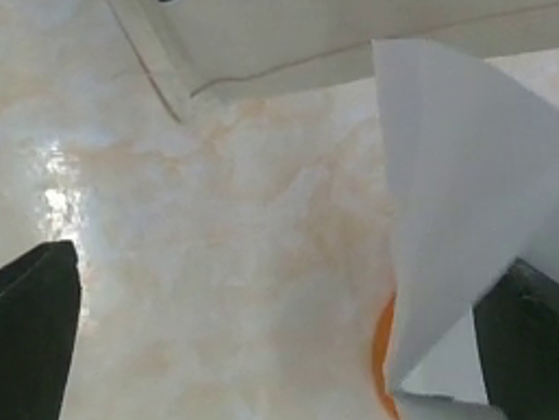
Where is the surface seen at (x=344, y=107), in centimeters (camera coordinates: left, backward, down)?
(-3.2, -41.8, -5.1)

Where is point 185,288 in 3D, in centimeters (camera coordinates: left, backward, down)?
(4.1, -37.4, 3.4)

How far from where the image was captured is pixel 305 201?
0.41 metres

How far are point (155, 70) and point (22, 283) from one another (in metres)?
0.25

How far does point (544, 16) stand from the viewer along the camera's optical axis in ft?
0.71

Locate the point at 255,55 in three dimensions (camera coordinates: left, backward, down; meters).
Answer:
(0.009, -0.321, -0.059)

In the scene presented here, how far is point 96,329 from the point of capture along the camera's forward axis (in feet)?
1.16

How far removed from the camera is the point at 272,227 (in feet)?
1.31

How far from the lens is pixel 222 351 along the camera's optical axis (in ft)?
1.27

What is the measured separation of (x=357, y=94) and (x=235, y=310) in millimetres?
123

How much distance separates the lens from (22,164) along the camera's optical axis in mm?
331

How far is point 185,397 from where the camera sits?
0.38m

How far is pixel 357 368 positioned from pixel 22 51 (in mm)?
223

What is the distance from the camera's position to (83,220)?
1.138ft

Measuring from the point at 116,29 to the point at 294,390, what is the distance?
187mm

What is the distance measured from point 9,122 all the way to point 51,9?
0.05m

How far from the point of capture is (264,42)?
31.0 cm
